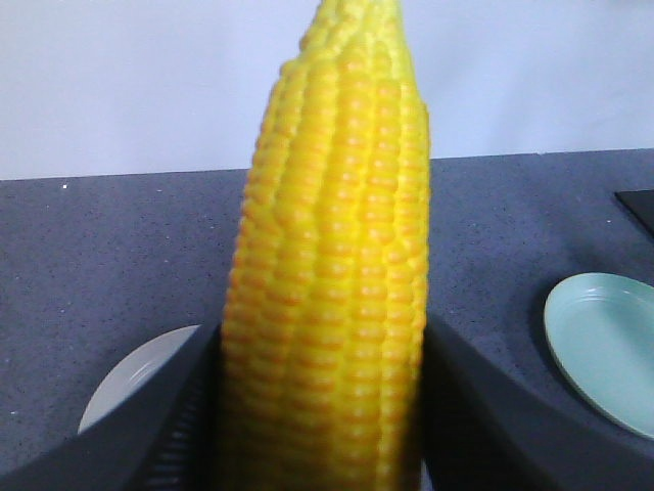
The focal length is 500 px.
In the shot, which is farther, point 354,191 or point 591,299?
point 591,299

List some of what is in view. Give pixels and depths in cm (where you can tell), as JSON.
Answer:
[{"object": "green plate", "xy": [603, 343], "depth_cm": 54.1}, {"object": "grey plate", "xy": [134, 380]}]

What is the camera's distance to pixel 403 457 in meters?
0.065

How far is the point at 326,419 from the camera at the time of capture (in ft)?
0.283

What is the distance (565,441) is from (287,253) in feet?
0.172

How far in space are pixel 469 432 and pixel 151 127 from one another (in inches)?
23.35

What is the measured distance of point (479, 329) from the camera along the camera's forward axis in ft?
1.778

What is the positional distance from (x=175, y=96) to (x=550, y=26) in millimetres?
473

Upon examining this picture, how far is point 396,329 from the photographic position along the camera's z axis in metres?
0.095

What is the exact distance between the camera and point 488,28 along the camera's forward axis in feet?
2.046

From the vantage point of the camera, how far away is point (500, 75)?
676 millimetres

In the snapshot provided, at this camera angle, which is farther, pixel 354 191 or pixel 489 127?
pixel 489 127

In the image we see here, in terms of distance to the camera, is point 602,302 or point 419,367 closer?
point 419,367

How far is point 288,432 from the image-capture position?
7.2 centimetres

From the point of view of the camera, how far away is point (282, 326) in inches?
3.63

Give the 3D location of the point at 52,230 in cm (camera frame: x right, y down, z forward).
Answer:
(-29.7, 0.6, 56.8)

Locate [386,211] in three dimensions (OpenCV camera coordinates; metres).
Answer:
(0.013, -0.003, 0.097)

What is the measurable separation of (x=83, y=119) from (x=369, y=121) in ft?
1.860
